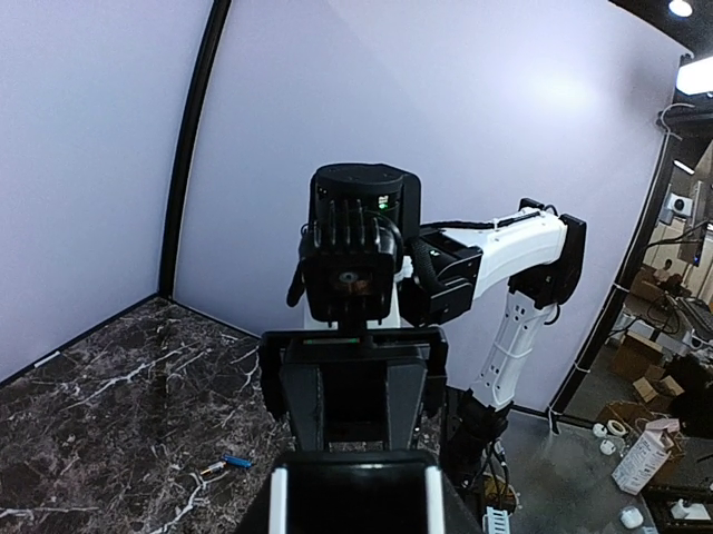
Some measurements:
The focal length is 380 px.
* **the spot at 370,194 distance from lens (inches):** 8.7
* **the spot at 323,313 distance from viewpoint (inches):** 6.9
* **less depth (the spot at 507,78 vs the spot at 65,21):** spot at 65,21
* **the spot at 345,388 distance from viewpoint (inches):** 7.7
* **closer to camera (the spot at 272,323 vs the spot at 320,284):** spot at 320,284
